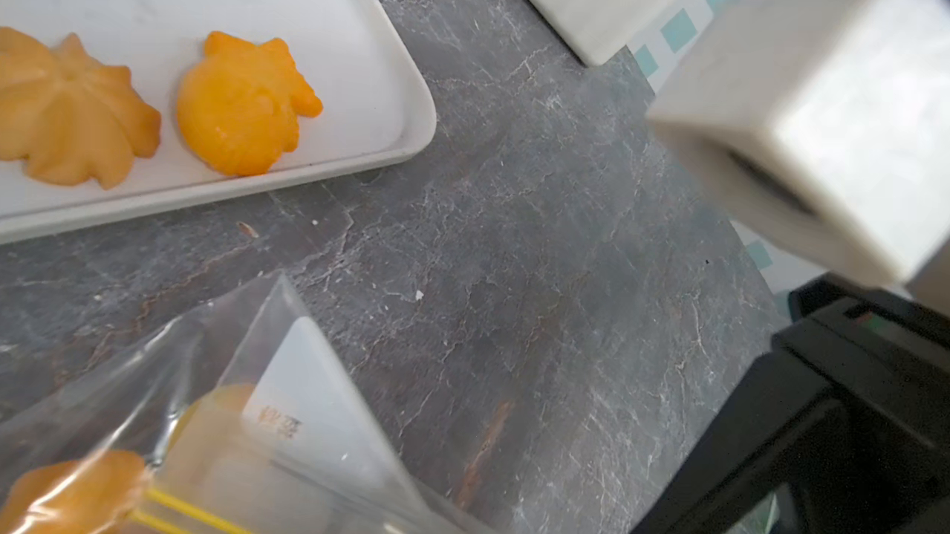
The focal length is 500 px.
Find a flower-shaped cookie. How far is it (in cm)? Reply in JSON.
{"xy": [55, 110], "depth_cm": 12.7}
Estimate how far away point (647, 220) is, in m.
0.376
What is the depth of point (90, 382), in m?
0.120
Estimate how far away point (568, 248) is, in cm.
28.8
